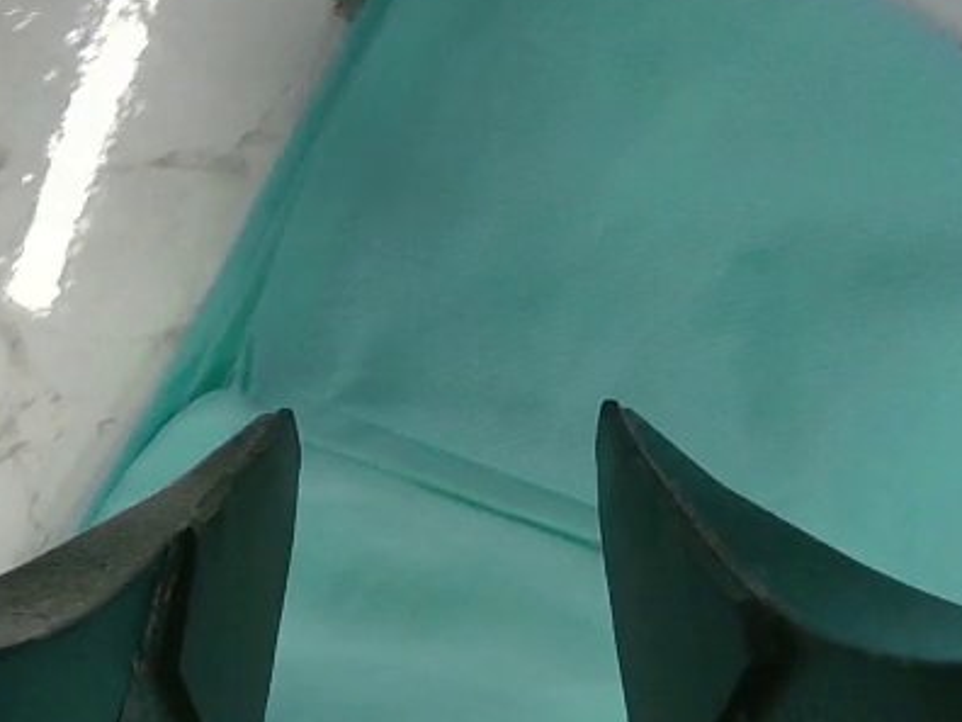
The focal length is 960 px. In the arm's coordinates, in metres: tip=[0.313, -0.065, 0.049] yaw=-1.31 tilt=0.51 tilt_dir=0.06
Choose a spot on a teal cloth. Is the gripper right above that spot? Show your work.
Teal cloth: at (625, 154)
Where the gripper would land: (422, 339)
Gap right in the picture ≈ 0.038 m
Gap up in the picture ≈ 0.035 m
Picture right, in the arm's axes = (cos(yaw), sin(yaw)) = (cos(-1.31), sin(-1.31)) = (0.258, -0.966)
Picture up, in the arm's axes = (-sin(yaw), cos(yaw)) = (0.966, 0.258)
Move = gap right × picture right + gap up × picture up = 0.038 × (0.258, -0.966) + 0.035 × (0.966, 0.258) = (0.044, -0.028) m
Goal = tip + move = (0.313, -0.065) + (0.044, -0.028) = (0.357, -0.093) m
Length of the move = √(0.044² + (-0.028)²) = 0.052 m
Lined up (within 0.02 m)? 0.052 ≥ 0.02, so no
